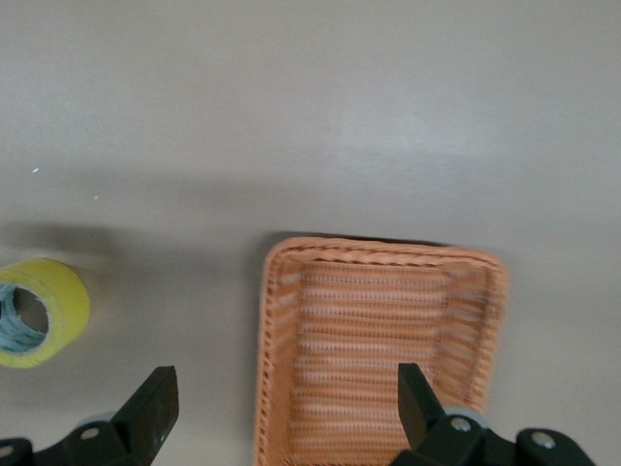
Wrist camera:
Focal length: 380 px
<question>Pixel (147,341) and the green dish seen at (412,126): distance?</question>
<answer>no green dish in this image</answer>
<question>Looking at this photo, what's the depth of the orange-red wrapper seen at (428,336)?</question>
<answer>not found</answer>
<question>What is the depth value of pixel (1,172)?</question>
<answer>around 40.2 cm</answer>
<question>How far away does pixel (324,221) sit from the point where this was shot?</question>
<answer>around 41.8 cm</answer>
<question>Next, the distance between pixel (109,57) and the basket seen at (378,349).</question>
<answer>around 43.4 cm</answer>
